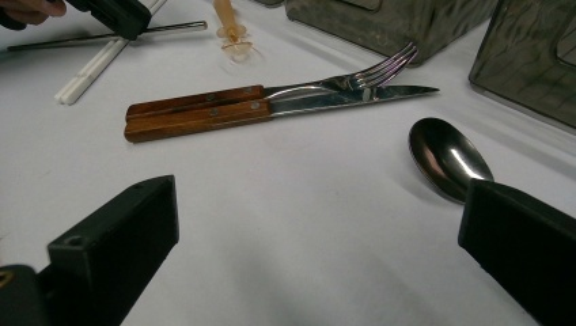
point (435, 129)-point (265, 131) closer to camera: point (435, 129)
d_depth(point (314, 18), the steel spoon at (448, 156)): 12.1 cm
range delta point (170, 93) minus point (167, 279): 9.7 cm
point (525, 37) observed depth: 15.3 cm
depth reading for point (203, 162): 17.8 cm
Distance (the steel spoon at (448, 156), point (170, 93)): 19.8 cm
